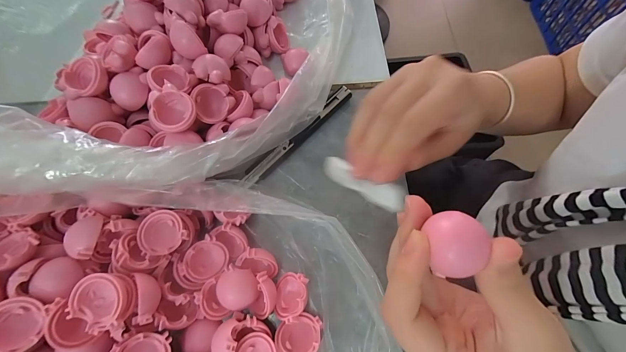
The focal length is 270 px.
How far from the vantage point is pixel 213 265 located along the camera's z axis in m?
0.20

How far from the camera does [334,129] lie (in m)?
0.26

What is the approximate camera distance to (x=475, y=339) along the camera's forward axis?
5.40 inches

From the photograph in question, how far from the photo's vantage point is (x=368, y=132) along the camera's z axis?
18.2 centimetres

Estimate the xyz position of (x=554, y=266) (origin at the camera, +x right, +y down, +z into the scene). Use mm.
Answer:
(177, 66, 201)

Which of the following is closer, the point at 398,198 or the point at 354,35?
the point at 398,198

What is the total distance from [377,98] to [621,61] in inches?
8.75

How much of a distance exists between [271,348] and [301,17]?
1.045 feet

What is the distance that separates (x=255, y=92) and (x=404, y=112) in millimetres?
129

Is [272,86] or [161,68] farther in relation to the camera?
[272,86]

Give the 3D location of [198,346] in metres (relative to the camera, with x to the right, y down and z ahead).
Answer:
(-0.074, 0.111, 0.177)

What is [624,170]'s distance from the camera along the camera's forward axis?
7.10 inches

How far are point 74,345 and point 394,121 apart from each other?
229mm

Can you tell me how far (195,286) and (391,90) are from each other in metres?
0.19

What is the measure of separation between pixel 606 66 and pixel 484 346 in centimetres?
27.3

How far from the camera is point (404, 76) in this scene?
0.625 feet

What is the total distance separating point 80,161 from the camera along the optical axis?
166 mm

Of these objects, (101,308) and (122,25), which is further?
(122,25)

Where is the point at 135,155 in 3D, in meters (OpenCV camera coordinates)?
(-0.115, -0.013, 0.176)

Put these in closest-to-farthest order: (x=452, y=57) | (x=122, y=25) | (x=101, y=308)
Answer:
(x=101, y=308) → (x=122, y=25) → (x=452, y=57)

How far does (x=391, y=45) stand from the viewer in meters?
1.88

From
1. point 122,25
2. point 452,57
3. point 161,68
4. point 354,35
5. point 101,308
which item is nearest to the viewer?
point 101,308

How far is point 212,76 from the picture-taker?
8.17 inches
